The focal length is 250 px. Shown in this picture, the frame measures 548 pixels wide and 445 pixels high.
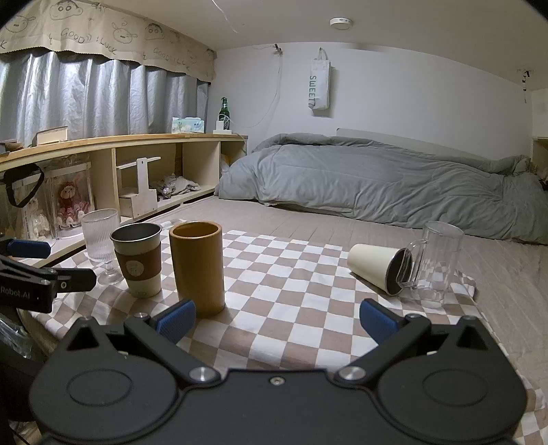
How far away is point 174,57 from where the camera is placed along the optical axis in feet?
3.519

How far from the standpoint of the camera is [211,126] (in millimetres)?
1582

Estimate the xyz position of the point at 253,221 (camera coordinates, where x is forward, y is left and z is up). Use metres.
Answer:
(0.974, 0.109, 0.068)

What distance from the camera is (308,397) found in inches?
1.91

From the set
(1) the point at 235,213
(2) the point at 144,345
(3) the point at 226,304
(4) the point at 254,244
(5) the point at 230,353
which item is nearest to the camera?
(2) the point at 144,345

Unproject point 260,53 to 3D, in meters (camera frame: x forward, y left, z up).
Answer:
(1.328, 0.140, 1.201)

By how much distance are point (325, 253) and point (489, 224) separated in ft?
3.148

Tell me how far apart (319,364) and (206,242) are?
198 millimetres

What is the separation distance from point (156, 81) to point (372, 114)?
1.228 meters

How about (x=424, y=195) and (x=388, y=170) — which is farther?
(x=388, y=170)

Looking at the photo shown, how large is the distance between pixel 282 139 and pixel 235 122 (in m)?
0.398

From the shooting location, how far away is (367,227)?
1.007 metres

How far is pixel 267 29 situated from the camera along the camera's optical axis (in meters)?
1.079

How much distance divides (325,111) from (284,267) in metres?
1.225

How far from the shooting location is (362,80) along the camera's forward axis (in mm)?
1242

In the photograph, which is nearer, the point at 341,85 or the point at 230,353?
the point at 230,353

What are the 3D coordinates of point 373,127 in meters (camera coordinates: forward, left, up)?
(1.326, -0.534, 0.655)

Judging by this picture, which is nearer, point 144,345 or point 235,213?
point 144,345

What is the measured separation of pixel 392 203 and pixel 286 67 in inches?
41.25

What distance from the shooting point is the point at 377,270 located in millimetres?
398

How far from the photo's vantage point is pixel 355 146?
1.306 meters

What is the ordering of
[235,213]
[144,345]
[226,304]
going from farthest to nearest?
[235,213]
[226,304]
[144,345]

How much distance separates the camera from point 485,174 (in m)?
1.076
